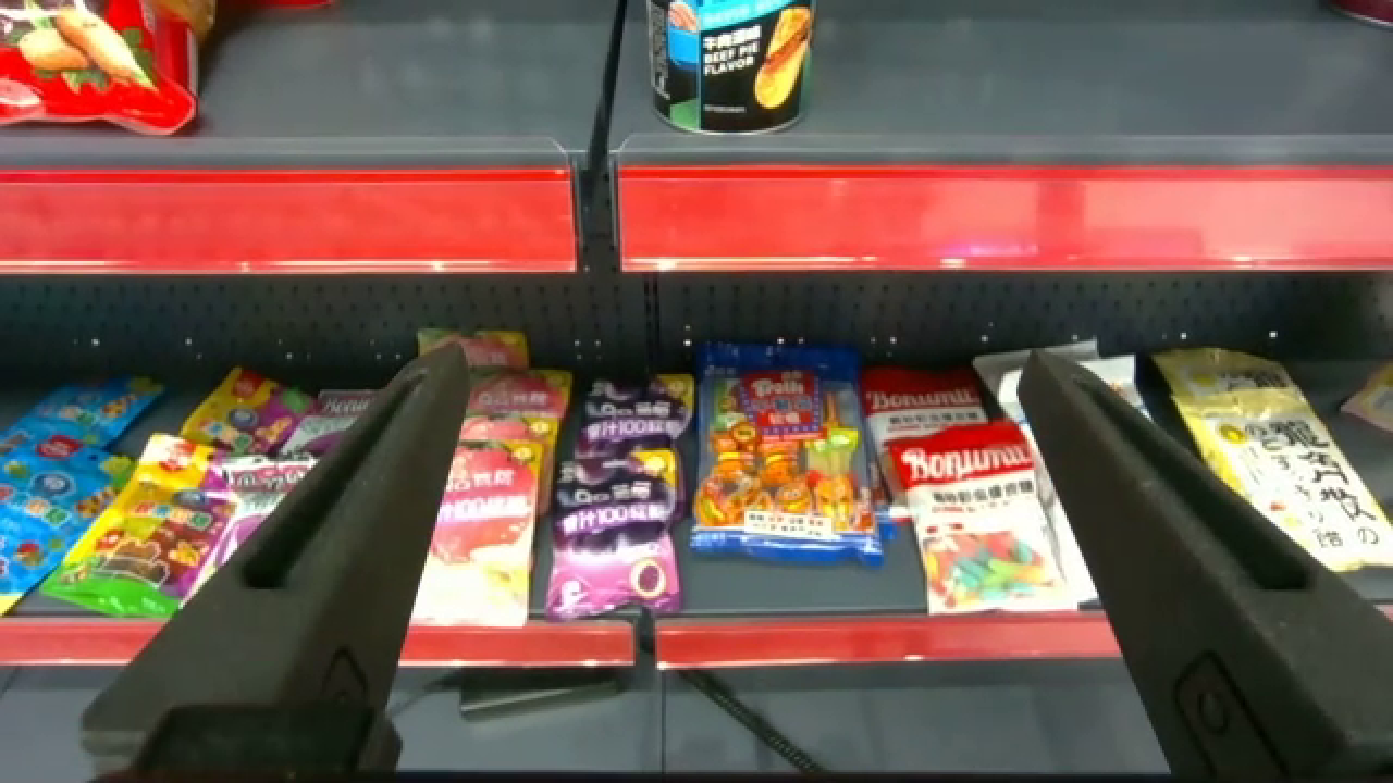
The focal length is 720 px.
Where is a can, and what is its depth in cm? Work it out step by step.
Pixel: (728, 44)
Endpoints: (651, 66), (808, 66)
Apparent size = 808 - 651 = 157 px
True size ≈ 6.1 cm
Distance from the camera = focal length · true size / apparent size = 720 · 6.1 / 157 = 28.0 cm
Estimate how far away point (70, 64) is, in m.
0.288
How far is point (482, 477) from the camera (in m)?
0.631
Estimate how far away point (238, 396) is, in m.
0.728
